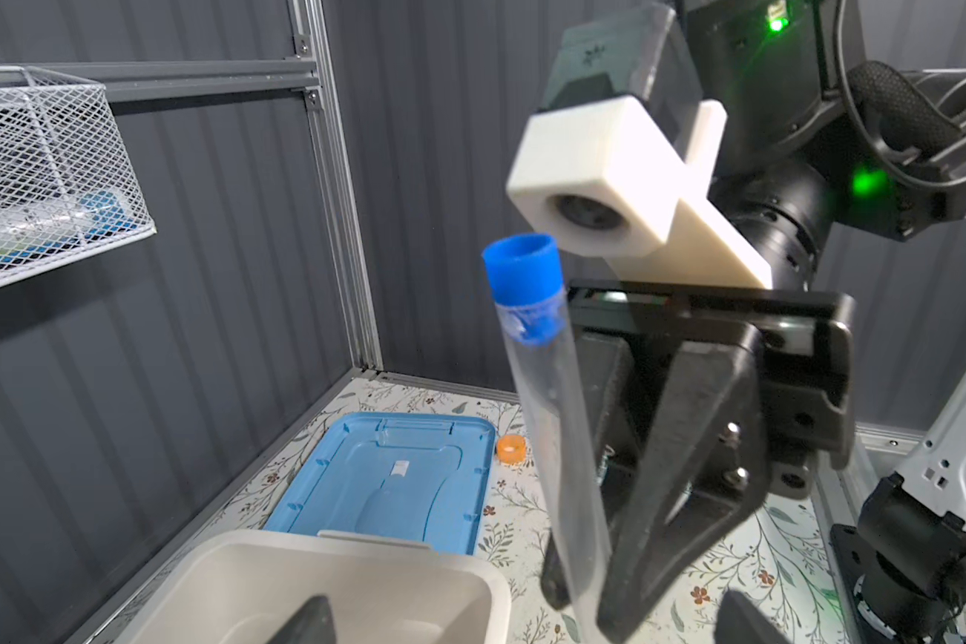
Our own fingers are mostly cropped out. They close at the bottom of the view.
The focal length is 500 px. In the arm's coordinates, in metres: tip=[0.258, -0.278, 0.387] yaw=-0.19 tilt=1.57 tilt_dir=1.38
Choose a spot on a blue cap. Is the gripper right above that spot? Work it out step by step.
Blue cap: pixel (524, 260)
Spot straight below the gripper: below the image
Error right in the image ~ 0.005 m
Error up in the image ~ 0.028 m
Image right, in the arm's axes = (cos(yaw), sin(yaw)) = (cos(-0.19), sin(-0.19)) = (0.982, -0.189)
Image up, in the arm's axes = (-sin(yaw), cos(yaw)) = (0.189, 0.982)
Move = error right * image right + error up * image up = 0.005 * (0.982, -0.189) + 0.028 * (0.189, 0.982) = (0.010, 0.027) m
Goal = tip + move = (0.258, -0.278) + (0.010, 0.027) = (0.268, -0.251) m
Length of the move = sqrt(0.010**2 + 0.027**2) = 0.029 m
Lined up (within 0.02 m)? 0.029 >= 0.02, so no
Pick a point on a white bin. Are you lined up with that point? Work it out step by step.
White bin: pixel (420, 606)
Spot straight below the gripper: below the image
Error right in the image ~ -0.081 m
Error up in the image ~ 0.178 m
Image right, in the arm's axes = (cos(yaw), sin(yaw)) = (cos(-0.19), sin(-0.19)) = (0.982, -0.189)
Image up, in the arm's axes = (-sin(yaw), cos(yaw)) = (0.189, 0.982)
Move = error right * image right + error up * image up = -0.081 * (0.982, -0.189) + 0.178 * (0.189, 0.982) = (-0.046, 0.190) m
Goal = tip + move = (0.258, -0.278) + (-0.046, 0.190) = (0.212, -0.088) m
Length of the move = sqrt((-0.046)**2 + 0.190**2) = 0.195 m
Lined up (within 0.02 m)? 0.195 >= 0.02, so no
